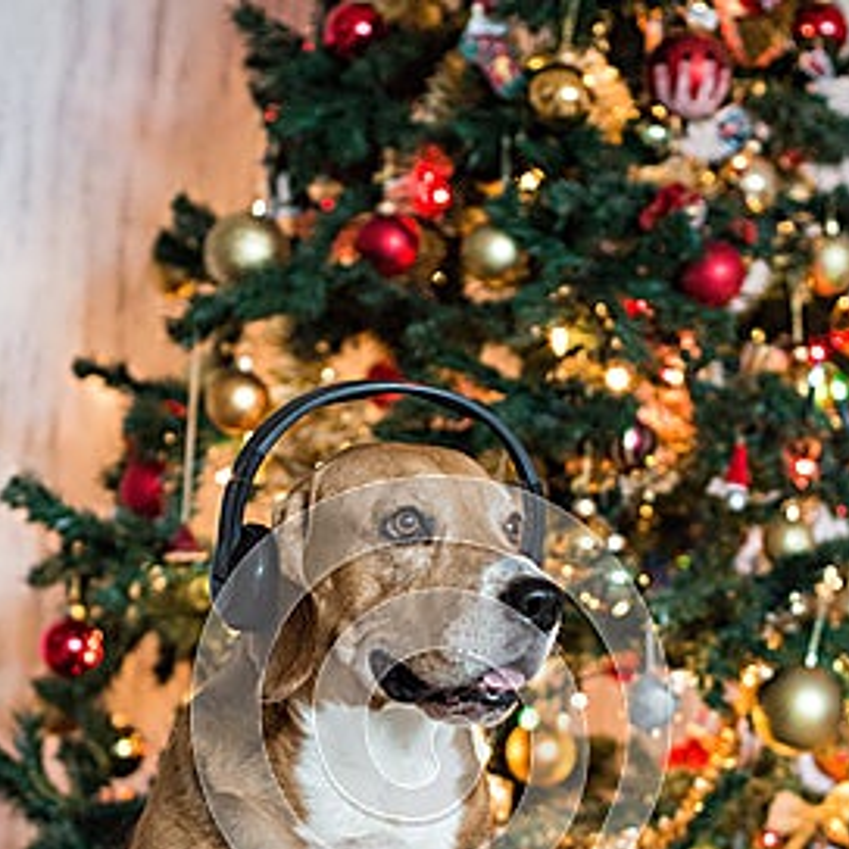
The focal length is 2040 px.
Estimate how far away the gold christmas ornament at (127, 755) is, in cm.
321.5
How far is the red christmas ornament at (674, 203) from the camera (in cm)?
285.2
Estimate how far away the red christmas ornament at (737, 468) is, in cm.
293.6
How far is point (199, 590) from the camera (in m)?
3.013
